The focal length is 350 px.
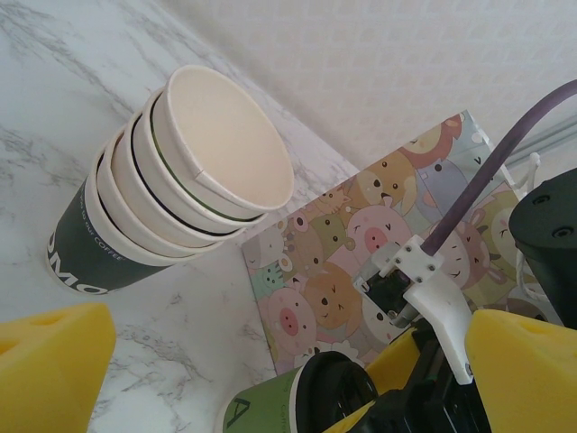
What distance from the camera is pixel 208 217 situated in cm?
16.9

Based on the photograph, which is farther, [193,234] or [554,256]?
[193,234]

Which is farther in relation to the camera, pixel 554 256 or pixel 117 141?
pixel 117 141

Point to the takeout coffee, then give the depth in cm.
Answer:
[293,400], 23.4 cm

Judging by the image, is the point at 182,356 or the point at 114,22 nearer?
the point at 182,356

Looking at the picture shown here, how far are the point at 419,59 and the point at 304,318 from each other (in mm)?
527

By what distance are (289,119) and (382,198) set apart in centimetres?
41.2

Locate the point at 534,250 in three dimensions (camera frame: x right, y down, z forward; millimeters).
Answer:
(90, 13, 127)

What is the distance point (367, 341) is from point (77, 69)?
0.38 metres

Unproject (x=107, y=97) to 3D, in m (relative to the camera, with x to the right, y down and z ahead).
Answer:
(-0.185, -0.121, 0.361)

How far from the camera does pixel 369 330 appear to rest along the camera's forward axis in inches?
12.31

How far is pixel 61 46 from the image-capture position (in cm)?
34.5

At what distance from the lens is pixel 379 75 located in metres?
0.66

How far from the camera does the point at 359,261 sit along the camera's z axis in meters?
0.32

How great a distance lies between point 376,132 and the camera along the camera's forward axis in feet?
2.56

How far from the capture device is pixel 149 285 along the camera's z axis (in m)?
0.30

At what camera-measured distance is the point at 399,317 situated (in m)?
0.19

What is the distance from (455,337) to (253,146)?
5.99 inches
